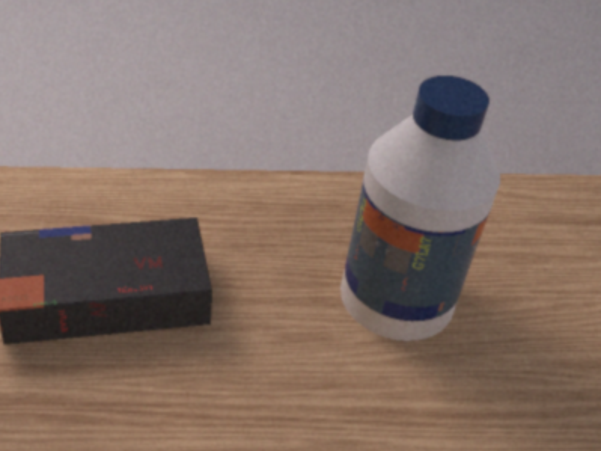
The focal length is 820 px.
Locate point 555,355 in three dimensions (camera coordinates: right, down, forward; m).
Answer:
(0.127, 0.065, 0.426)

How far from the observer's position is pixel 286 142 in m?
0.963

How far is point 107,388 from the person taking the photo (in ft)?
1.245

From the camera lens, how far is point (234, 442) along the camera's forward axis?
36.7 centimetres

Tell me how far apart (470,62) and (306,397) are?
833 millimetres

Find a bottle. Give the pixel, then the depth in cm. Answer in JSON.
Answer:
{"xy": [421, 213], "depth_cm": 36.3}

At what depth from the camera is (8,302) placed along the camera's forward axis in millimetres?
376

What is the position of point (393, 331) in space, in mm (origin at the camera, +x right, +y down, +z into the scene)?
(46, 53, 417)

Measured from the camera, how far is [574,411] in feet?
1.320

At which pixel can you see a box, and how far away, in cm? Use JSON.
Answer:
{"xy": [101, 279], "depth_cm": 39.2}

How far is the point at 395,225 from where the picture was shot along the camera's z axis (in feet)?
1.226

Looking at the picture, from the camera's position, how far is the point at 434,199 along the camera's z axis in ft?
1.180

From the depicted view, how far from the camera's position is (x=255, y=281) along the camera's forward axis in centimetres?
43.9
